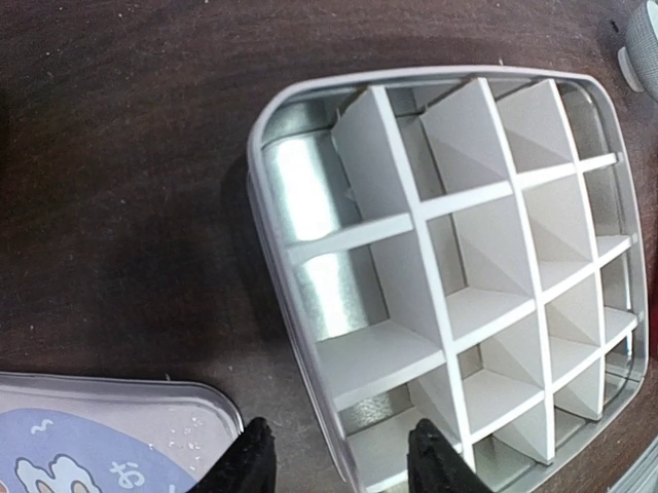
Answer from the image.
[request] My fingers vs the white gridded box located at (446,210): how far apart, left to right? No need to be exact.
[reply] 33 mm to the right.
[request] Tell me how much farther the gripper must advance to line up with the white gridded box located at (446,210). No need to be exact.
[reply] 40 mm.
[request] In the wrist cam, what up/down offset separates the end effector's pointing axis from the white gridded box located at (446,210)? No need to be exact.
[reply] 57 mm up.
